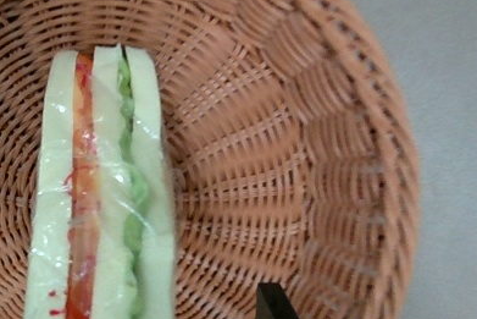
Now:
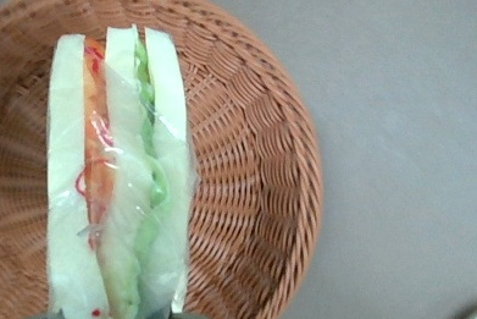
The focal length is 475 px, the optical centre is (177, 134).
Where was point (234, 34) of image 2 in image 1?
[325, 7]
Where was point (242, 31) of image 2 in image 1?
[339, 3]
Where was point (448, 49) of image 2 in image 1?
out of view
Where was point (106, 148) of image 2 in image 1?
moved
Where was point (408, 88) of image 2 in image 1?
out of view
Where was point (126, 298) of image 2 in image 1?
moved
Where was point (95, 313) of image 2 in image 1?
moved
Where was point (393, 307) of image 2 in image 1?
out of view
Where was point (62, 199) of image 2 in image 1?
moved
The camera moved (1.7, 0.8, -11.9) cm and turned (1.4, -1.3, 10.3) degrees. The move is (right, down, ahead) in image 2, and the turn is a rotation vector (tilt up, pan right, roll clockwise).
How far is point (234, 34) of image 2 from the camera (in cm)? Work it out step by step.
Match in image 1: (325, 7)
Lens distortion: small
Corrected for the turn = (325, 7) rotated by (-1.4, 1.3, -10.3) degrees = (312, -7)
Shift in x = 312 - 234 = 78 px
Pixels from centre = 312 - 177 = 135 px
Depth = (focal length × move right - pixels from centre × move ahead) / shift = (475 × 1.7 - 135 × (-11.9)) / 78 = (807.5 - (-1606.5)) / 78 = 2414 / 78 = 30.9 cm
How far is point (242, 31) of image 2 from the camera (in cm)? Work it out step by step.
Match in image 1: (339, 3)
Lens distortion: small
Corrected for the turn = (339, 3) rotated by (-1.4, 1.3, -10.3) degrees = (325, -13)
Shift in x = 325 - 242 = 83 px
Pixels from centre = 325 - 177 = 148 px
Depth = (focal length × move right - pixels from centre × move ahead) / shift = (475 × 1.7 - 148 × (-11.9)) / 83 = (807.5 - (-1761.2)) / 83 = 2568.7 / 83 = 30.9 cm
